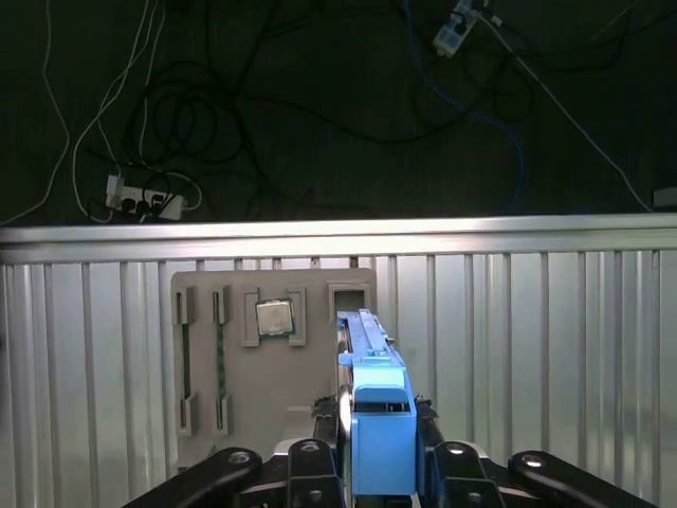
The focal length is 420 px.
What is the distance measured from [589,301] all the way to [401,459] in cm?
39.1

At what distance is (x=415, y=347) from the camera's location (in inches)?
17.10

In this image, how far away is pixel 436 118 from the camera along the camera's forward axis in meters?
1.245

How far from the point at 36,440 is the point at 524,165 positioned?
128.6cm

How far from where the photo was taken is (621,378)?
43.8 centimetres

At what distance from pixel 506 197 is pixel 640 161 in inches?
16.69

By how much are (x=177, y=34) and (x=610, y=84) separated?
4.299ft

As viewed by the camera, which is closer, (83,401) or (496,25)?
(83,401)

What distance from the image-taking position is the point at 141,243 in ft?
1.406

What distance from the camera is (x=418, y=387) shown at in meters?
0.435

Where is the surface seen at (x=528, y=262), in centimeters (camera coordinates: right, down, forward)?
(19.8, 0.4, 43.4)

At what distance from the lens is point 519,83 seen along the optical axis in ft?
4.072

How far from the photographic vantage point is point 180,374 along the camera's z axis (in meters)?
0.419

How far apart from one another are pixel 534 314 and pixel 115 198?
1.200m

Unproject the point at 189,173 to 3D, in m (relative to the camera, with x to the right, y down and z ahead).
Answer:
(-0.447, -0.259, 1.257)

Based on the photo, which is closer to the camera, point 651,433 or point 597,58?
point 651,433

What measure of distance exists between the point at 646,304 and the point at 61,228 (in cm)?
61.7

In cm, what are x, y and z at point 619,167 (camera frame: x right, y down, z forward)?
(84.9, -27.6, 125.2)

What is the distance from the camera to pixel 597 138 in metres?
1.249

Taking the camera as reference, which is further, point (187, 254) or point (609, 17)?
point (609, 17)

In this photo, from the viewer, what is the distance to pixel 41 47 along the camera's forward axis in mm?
1261
